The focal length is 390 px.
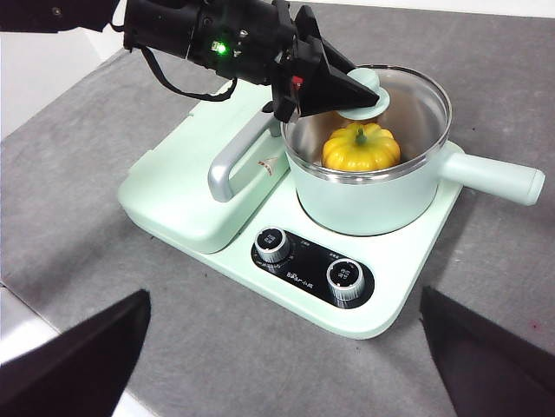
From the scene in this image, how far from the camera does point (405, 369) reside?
14.22 inches

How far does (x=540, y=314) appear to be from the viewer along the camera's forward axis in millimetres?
365

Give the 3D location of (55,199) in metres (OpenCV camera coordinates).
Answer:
(-0.360, -0.013, 0.619)

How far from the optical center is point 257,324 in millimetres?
419

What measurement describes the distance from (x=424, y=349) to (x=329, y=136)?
0.773 feet

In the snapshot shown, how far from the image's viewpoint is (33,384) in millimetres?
74

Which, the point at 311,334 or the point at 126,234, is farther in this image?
the point at 126,234

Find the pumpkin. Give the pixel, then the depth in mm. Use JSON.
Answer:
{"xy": [361, 145], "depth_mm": 403}

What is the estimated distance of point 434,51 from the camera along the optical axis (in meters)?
0.64

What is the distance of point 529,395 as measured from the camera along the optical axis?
0.07m

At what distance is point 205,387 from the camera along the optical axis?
1.280ft

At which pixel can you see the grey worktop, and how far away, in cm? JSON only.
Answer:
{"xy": [519, 287], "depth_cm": 38.5}

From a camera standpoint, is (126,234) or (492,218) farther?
(126,234)

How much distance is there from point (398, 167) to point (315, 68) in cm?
10.5

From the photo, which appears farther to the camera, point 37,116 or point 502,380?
point 37,116

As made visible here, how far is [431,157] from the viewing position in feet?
1.11

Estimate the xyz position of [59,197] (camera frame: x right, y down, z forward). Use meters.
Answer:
(-0.355, -0.015, 0.620)

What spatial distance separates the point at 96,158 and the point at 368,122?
472 mm

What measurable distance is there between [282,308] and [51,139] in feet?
1.89
